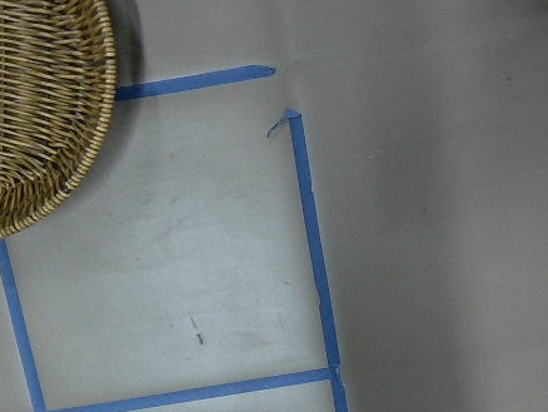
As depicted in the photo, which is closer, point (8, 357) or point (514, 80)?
point (514, 80)

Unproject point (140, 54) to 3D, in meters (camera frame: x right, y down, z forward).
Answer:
(-0.095, -0.108, 0.439)

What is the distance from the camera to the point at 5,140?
45.1cm

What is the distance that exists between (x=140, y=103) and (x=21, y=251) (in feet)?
0.48

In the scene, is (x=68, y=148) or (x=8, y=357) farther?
(x=8, y=357)

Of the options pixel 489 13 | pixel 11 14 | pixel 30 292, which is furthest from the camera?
pixel 30 292

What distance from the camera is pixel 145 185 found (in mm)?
451

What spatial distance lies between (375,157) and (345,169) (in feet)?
0.08

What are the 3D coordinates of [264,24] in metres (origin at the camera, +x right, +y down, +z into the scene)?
(-0.006, -0.129, 0.429)

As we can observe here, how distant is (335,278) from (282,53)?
0.17 meters

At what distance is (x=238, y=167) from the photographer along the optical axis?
44.3 centimetres

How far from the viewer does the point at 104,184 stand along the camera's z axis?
45.4cm

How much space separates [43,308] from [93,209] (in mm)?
90

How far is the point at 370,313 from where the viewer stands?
448mm

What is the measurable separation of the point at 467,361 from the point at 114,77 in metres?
0.33

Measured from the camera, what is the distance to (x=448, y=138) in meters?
0.43

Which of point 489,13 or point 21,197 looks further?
point 21,197

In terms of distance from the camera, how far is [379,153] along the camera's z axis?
433 mm

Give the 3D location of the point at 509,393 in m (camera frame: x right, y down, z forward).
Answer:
(0.189, 0.151, 0.447)

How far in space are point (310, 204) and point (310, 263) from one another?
0.05 m

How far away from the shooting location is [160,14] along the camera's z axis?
0.43 meters

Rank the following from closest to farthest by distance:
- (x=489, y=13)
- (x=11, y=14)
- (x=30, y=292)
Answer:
1. (x=489, y=13)
2. (x=11, y=14)
3. (x=30, y=292)

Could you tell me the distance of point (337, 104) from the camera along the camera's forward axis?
1.415 feet
